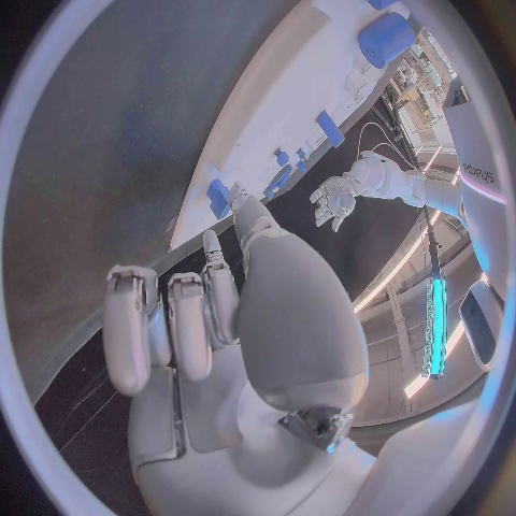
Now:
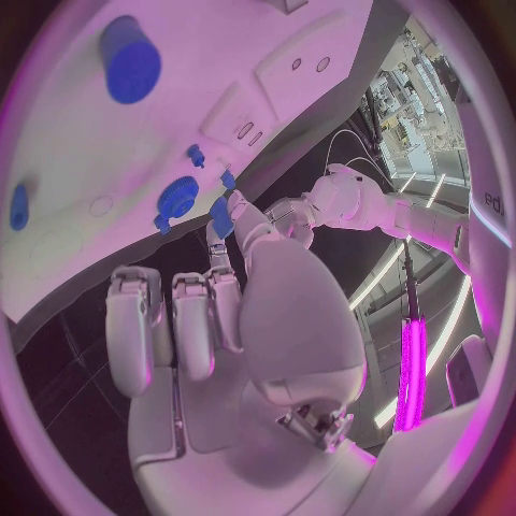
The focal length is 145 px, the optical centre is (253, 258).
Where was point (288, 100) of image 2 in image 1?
[339, 121]
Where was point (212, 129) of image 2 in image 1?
[310, 142]
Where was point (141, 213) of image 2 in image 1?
[264, 185]
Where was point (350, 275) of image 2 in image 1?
[381, 249]
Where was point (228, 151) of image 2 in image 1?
[306, 150]
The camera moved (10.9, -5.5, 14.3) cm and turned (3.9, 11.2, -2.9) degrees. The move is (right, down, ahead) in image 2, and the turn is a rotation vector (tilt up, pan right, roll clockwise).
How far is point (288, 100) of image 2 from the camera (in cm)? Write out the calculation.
Match in image 1: (339, 121)
Lens distortion: too large to triangulate
Depth by eye ≈ 14.3 cm
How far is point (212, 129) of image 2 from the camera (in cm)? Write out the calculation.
Match in image 1: (310, 142)
Lens distortion: too large to triangulate
Depth by eye ≈ 11.6 cm
